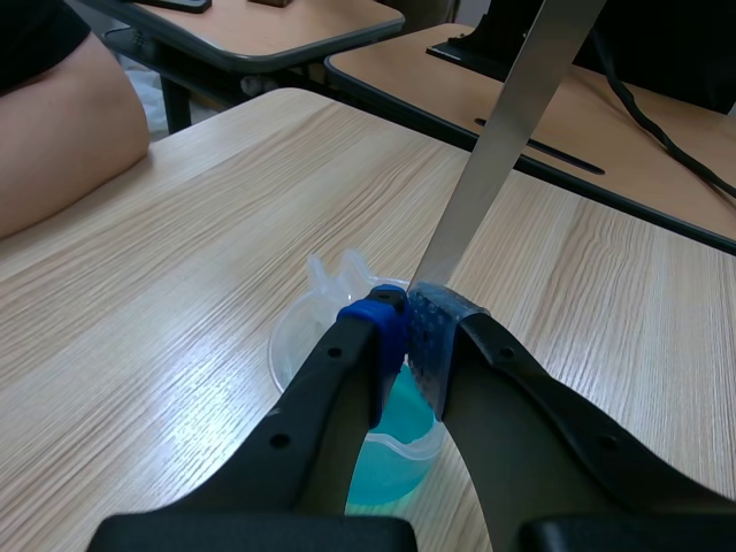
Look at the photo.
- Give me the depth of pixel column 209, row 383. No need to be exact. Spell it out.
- Two hundred seventy-five millimetres.
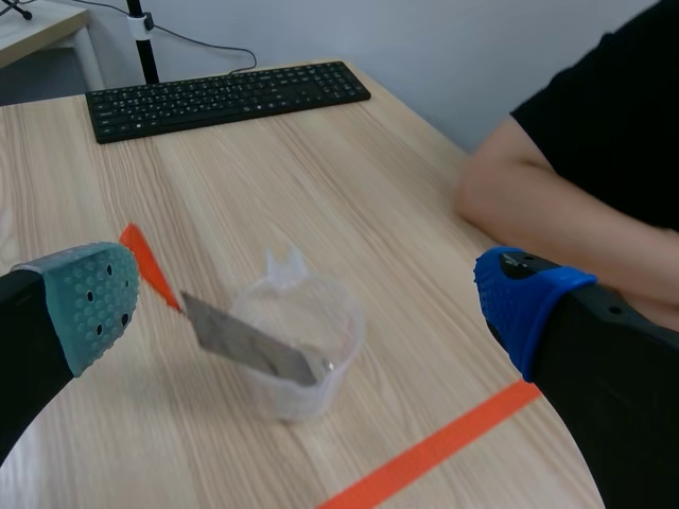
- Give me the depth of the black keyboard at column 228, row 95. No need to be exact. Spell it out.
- Six hundred thirty-two millimetres.
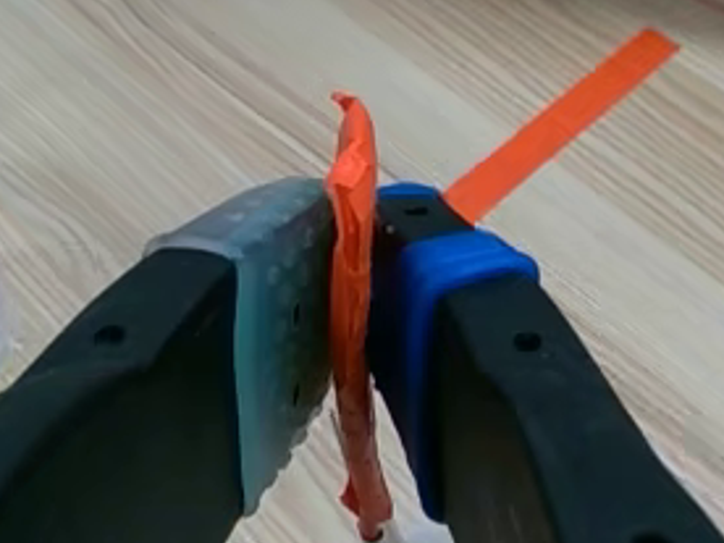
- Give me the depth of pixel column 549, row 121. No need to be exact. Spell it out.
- Four hundred thirty millimetres.
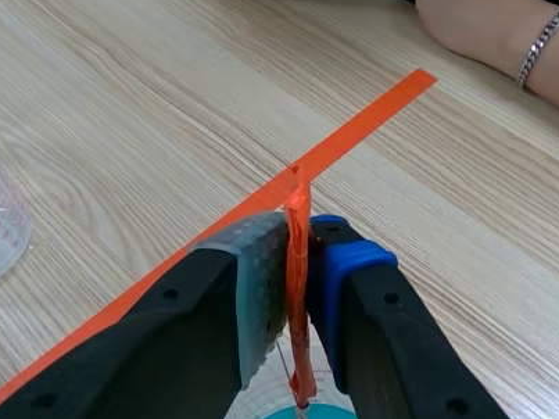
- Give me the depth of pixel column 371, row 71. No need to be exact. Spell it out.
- Four hundred eighteen millimetres.
